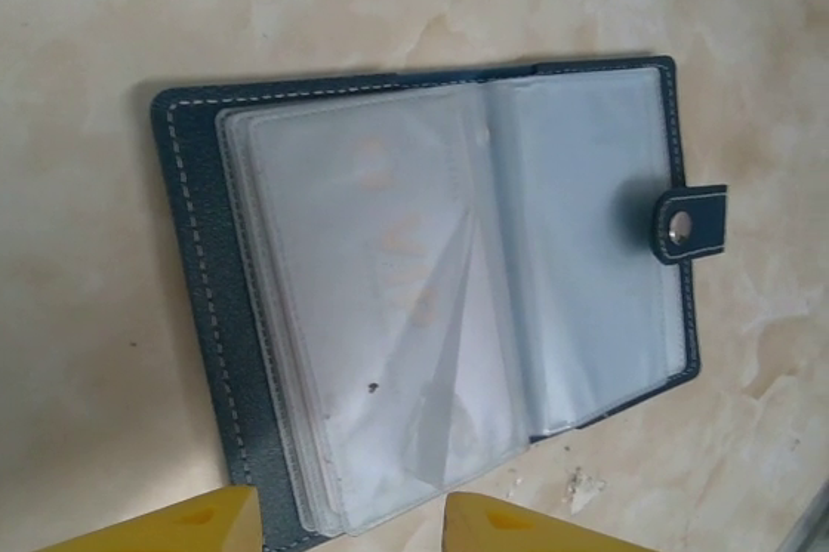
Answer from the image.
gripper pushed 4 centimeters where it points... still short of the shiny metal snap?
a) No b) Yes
b

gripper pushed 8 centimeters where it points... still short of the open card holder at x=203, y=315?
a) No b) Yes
a

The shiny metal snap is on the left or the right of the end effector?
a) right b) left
a

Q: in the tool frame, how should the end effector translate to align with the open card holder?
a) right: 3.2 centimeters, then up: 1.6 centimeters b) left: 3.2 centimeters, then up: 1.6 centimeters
b

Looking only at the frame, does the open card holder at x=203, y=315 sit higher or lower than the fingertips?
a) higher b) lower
a

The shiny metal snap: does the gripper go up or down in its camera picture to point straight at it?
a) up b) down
a

